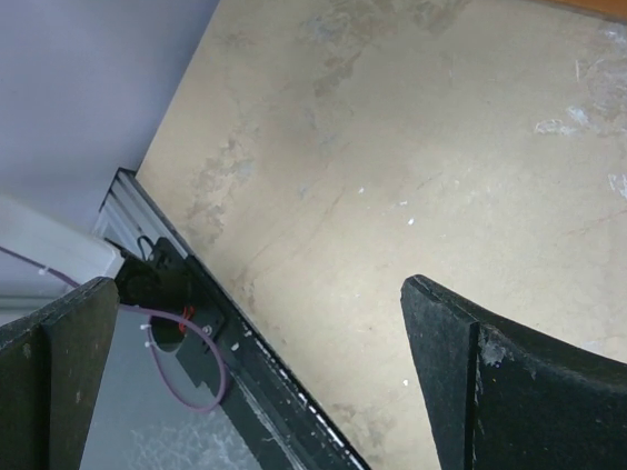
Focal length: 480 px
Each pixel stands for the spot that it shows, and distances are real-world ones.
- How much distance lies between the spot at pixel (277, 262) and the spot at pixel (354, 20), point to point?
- 0.312m
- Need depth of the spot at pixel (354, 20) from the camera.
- 0.586m
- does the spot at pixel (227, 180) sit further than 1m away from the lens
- no
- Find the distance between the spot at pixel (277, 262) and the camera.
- 0.617m
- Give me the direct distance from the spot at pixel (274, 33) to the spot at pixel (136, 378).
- 0.573m
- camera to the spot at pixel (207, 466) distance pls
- 0.642m
